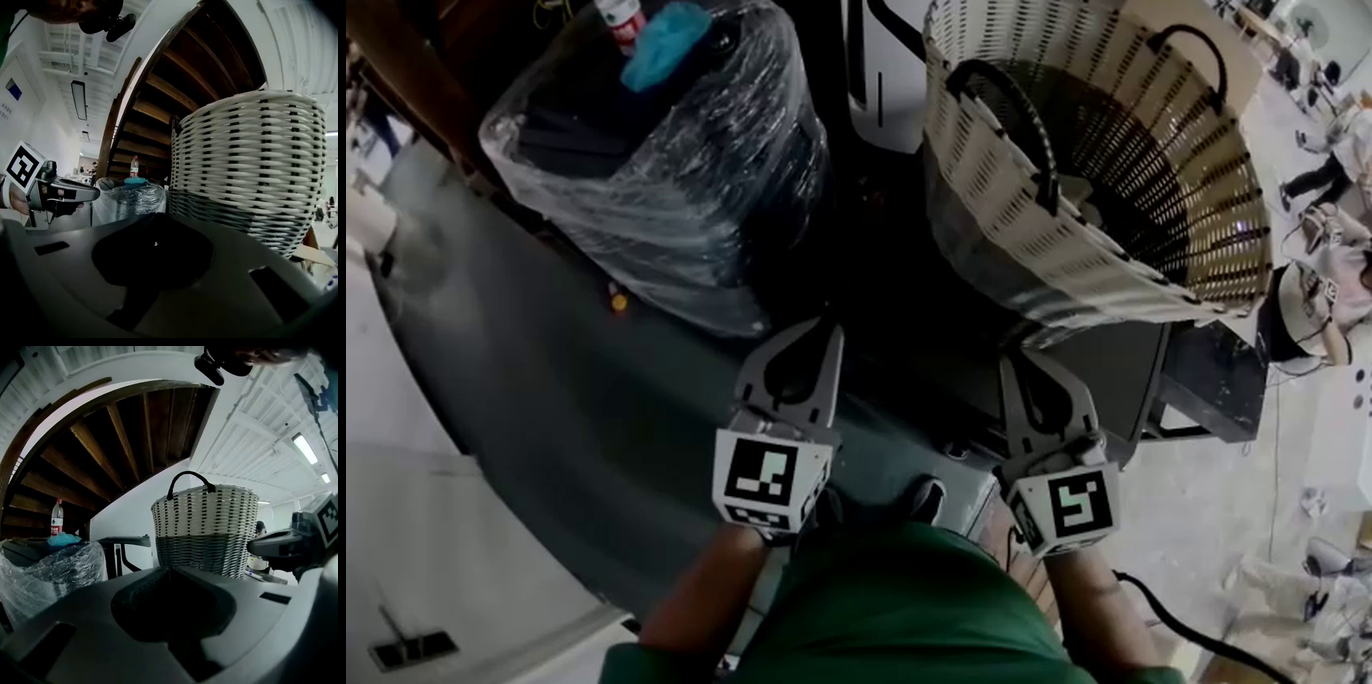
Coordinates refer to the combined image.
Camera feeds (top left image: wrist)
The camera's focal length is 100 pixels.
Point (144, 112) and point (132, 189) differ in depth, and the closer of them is point (132, 189).
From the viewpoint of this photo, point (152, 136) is one thousand two hundred seventy-three millimetres away.
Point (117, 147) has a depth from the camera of one thousand one hundred eighty-one millimetres.
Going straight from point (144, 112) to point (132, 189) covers seven hundred ninety-four millimetres.
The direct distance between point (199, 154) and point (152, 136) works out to one thousand two hundred twenty-five millimetres.
